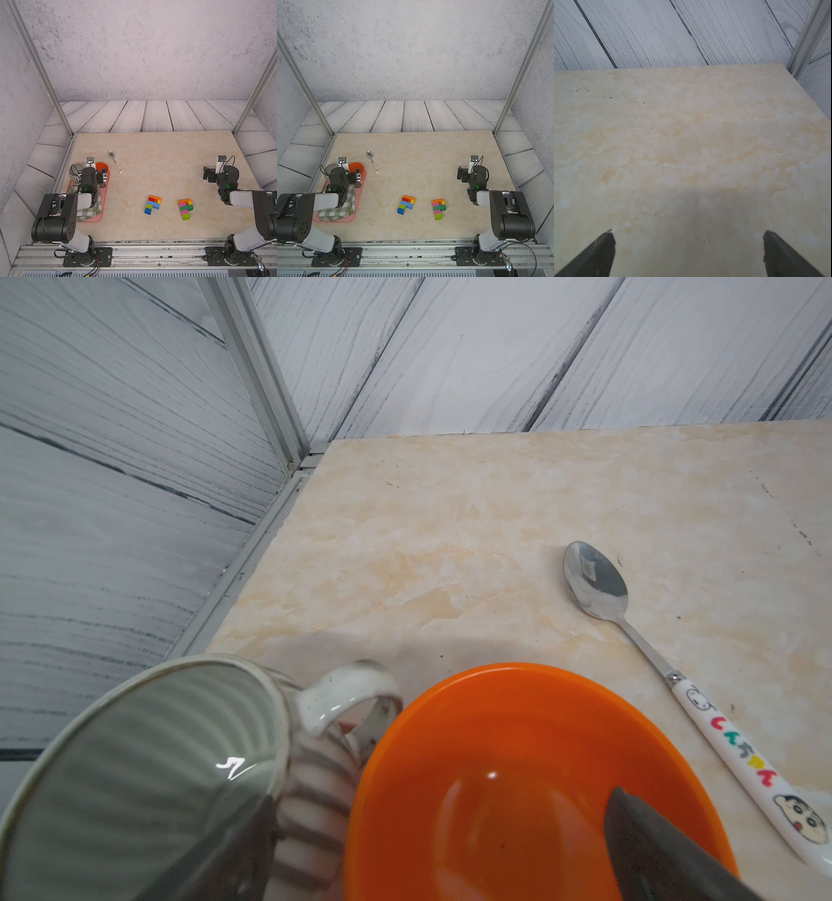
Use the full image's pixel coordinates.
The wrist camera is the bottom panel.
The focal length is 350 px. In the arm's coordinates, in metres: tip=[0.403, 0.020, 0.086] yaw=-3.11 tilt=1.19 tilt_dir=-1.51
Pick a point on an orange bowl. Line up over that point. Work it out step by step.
Orange bowl: at (489, 764)
Where the gripper would land: (446, 846)
Error right in the picture ~ 0.020 m
Error up in the picture ~ 0.027 m
Picture right, in the arm's axes = (cos(yaw), sin(yaw)) = (cos(-3.11), sin(-3.11)) = (-1.000, -0.032)
Picture up, in the arm's axes = (-sin(yaw), cos(yaw)) = (0.032, -1.000)
Move = error right * picture right + error up * picture up = 0.020 * (-1.000, -0.032) + 0.027 * (0.032, -1.000) = (-0.019, -0.028) m
Target = tip + move = (0.403, 0.020) + (-0.019, -0.028) = (0.384, -0.008) m
Distance to move = sqrt((-0.019)**2 + (-0.028)**2) = 0.034 m
Lined up before the move (within 0.02 m)? 0.034 >= 0.02, so no
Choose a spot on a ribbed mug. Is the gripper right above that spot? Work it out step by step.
Ribbed mug: at (148, 764)
Where the gripper would land: (446, 846)
Error right in the picture ~ -0.105 m
Error up in the picture ~ 0.018 m
Picture right, in the arm's axes = (cos(yaw), sin(yaw)) = (cos(-3.11), sin(-3.11)) = (-1.000, -0.032)
Picture up, in the arm's axes = (-sin(yaw), cos(yaw)) = (0.032, -1.000)
Move = error right * picture right + error up * picture up = -0.105 * (-1.000, -0.032) + 0.018 * (0.032, -1.000) = (0.106, -0.015) m
Target = tip + move = (0.403, 0.020) + (0.106, -0.015) = (0.509, 0.005) m
Distance to move = sqrt(0.106**2 + (-0.015)**2) = 0.107 m
Lined up (within 0.02 m)? 0.107 >= 0.02, so no
